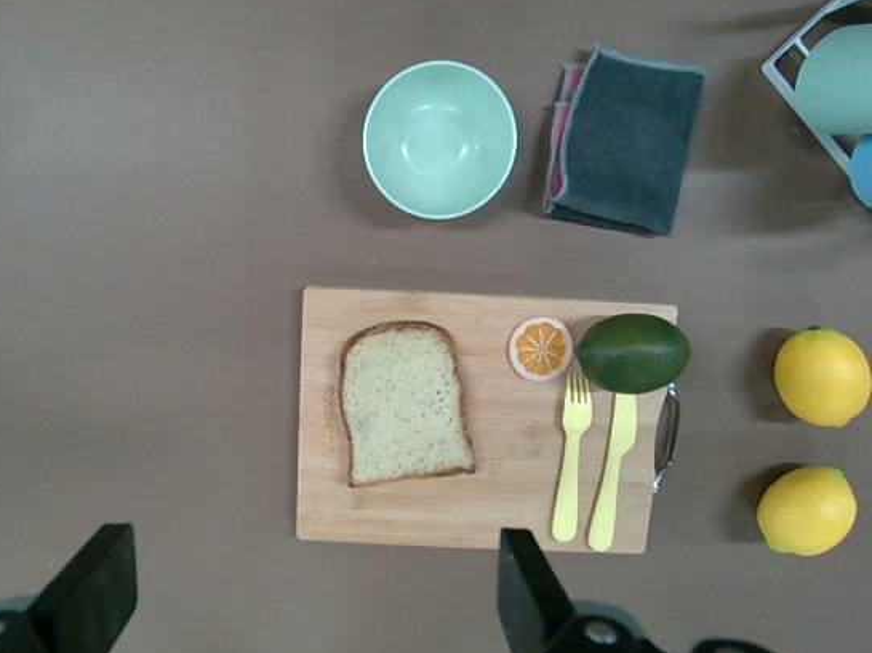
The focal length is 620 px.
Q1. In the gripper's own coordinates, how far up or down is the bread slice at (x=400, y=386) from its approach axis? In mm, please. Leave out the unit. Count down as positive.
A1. 46

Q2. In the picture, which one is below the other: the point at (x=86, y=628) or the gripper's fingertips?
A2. the point at (x=86, y=628)

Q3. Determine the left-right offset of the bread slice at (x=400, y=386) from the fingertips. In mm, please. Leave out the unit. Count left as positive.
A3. -47

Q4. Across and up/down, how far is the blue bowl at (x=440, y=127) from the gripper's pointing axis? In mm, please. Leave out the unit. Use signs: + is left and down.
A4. -79, -177

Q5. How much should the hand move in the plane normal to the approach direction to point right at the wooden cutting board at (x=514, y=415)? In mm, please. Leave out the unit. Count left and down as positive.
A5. -150, 74

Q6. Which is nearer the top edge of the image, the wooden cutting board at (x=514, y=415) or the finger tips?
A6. the wooden cutting board at (x=514, y=415)

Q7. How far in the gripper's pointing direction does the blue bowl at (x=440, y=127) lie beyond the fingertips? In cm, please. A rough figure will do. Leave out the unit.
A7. 38

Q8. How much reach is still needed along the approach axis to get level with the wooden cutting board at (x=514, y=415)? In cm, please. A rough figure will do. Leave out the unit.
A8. 39

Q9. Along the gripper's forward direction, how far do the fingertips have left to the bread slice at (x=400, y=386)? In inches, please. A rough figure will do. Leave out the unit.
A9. 15

